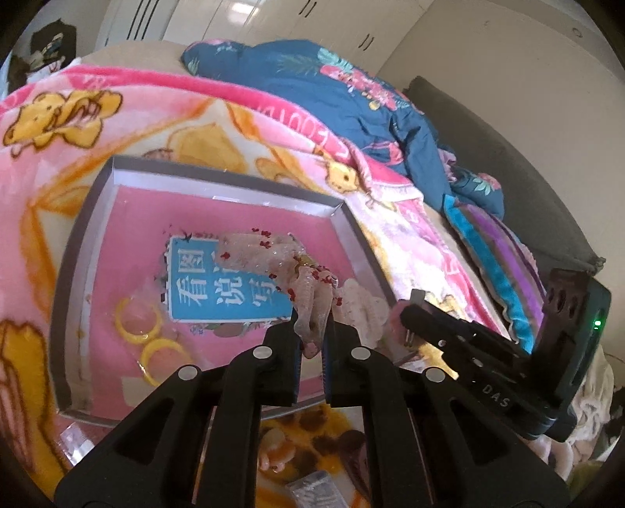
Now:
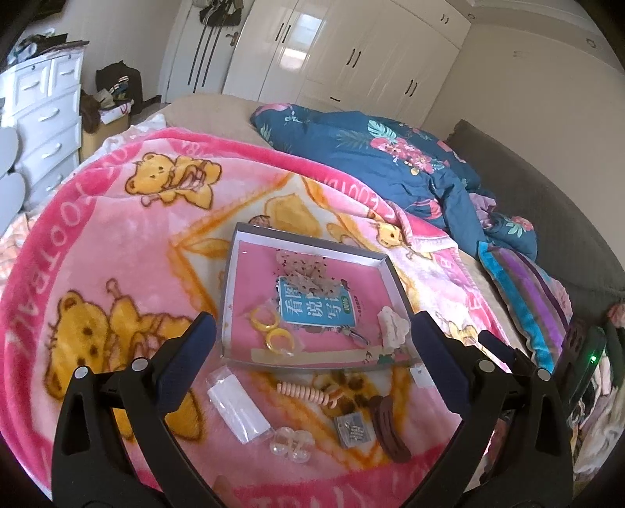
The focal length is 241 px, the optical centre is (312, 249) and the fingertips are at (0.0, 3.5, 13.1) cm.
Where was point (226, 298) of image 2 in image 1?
[79, 283]
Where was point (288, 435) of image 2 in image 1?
out of view
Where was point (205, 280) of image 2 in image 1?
[57, 255]
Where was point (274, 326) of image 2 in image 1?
[152, 335]
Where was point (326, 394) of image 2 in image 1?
[263, 452]
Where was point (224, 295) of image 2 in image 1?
[73, 278]
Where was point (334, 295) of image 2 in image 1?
[263, 265]
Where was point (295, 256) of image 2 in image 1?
[201, 203]
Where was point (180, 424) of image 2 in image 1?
out of view
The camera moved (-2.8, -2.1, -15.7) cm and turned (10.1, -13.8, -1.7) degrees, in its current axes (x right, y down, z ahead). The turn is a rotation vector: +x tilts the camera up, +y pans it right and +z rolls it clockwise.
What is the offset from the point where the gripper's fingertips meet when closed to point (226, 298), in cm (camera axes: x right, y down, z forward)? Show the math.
In image 1: (79, 283)
Lens distortion: too large to triangulate
Estimated depth ≈ 30.3 cm
Right of the camera ≈ -11.5 cm
Down from the camera ≈ 6.5 cm
From the fingertips = (right, down, depth) - fingertips = (-11.5, 6.5, 30.3) - (0.0, 3.5, 13.1) = (-11.5, 3.0, 17.2) cm
Would the fingertips close on that exact spot? no
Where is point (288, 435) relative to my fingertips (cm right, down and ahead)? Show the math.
In image 1: out of view, so can't triangulate
Estimated depth ≈ 19.2 cm
Right of the camera ≈ -2.4 cm
Down from the camera ≈ 19.1 cm
From the fingertips = (right, down, depth) - fingertips = (-2.4, 19.1, 19.2) - (0.0, 3.5, 13.1) = (-2.4, 15.6, 6.1) cm
Would the fingertips close on that exact spot? no
